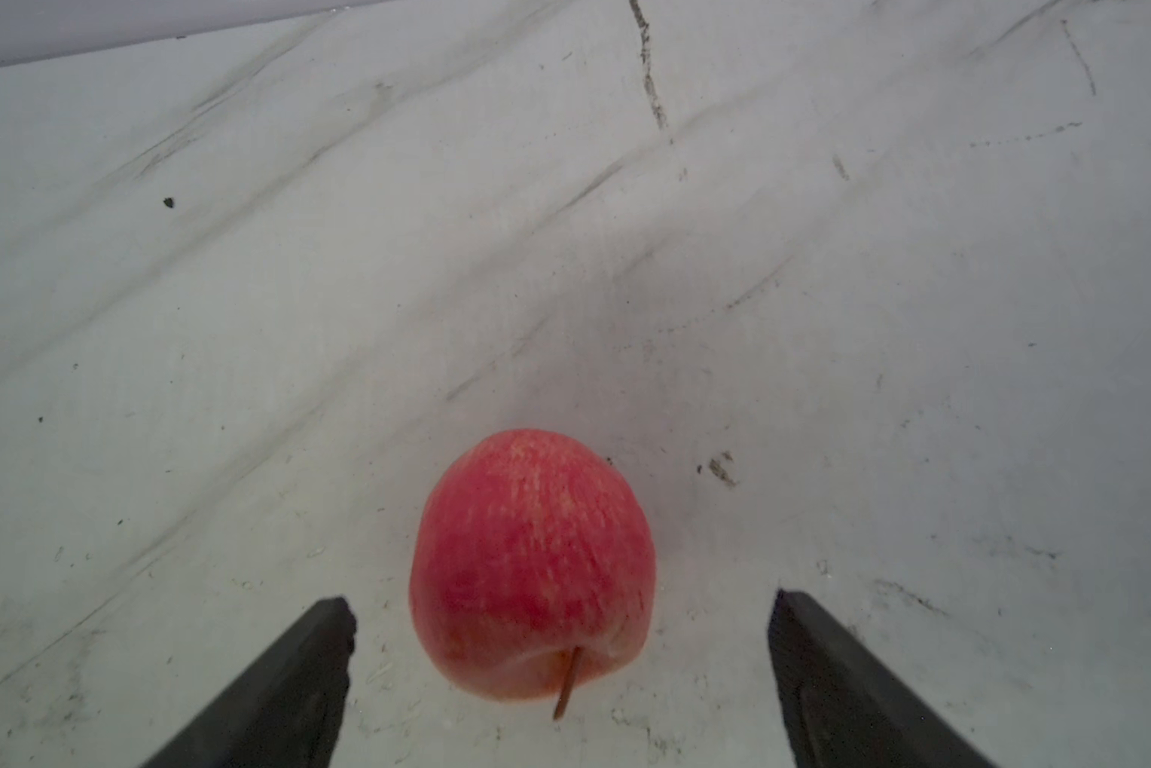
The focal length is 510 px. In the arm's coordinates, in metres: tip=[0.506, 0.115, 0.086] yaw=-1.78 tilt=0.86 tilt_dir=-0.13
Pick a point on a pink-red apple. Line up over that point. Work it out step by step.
Pink-red apple: pixel (531, 585)
Where the gripper would land: (553, 615)
Offset right in the image ≈ -0.004 m
Offset up in the image ≈ 0.005 m
Image right, in the arm's axes = (cos(yaw), sin(yaw)) = (cos(-1.78), sin(-1.78)) = (-0.208, -0.978)
Image up, in the arm's axes = (-sin(yaw), cos(yaw)) = (0.978, -0.208)
Move = offset right × image right + offset up × image up = -0.004 × (-0.208, -0.978) + 0.005 × (0.978, -0.208) = (0.006, 0.003) m
Target = tip + move = (0.506, 0.115) + (0.006, 0.003) = (0.512, 0.118) m
Distance to move = √(0.006² + 0.003²) = 0.007 m
Lined up to begin with (within 0.02 m)? 0.007 < 0.02, so yes
